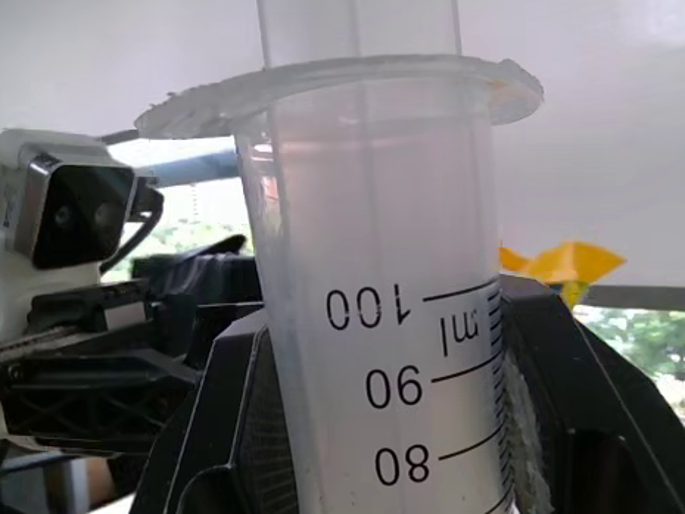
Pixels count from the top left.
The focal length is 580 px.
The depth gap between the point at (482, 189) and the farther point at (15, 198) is 12 cm.
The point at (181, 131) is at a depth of 8 cm.
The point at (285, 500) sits 8 cm from the camera.
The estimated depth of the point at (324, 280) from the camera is 8 cm.
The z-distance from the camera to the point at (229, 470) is 6 cm.
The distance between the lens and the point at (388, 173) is 7 cm.
